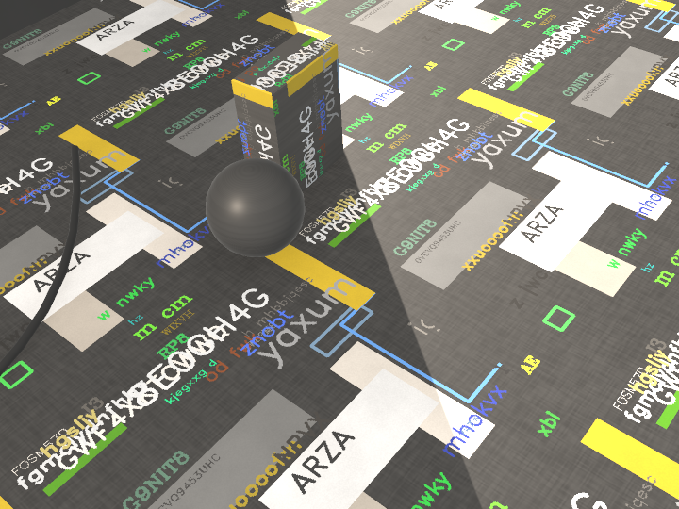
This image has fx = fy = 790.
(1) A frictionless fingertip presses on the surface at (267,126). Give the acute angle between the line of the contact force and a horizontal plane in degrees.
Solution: 0°
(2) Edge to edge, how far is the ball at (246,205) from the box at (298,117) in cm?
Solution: 0.6 cm
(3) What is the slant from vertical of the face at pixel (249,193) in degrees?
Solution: 56°
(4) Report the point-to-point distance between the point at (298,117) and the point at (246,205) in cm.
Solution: 7.4 cm
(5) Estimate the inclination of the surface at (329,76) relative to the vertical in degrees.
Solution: 0°
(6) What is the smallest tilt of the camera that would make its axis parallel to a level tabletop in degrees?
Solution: 45°
